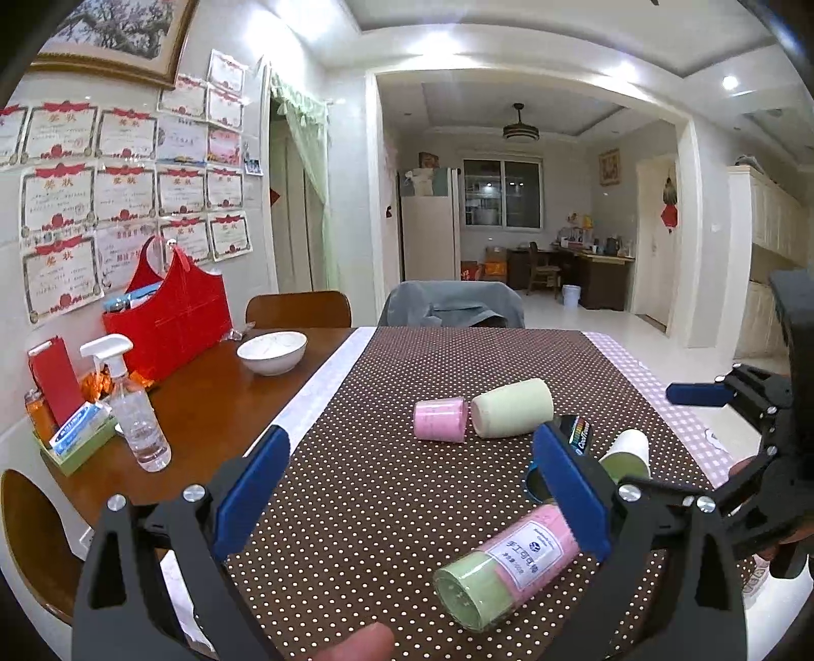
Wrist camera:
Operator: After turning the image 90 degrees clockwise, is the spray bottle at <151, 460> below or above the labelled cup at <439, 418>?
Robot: Above
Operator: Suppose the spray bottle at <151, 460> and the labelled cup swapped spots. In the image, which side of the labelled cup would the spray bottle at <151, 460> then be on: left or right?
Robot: Right
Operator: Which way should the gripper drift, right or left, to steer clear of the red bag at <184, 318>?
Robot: Right
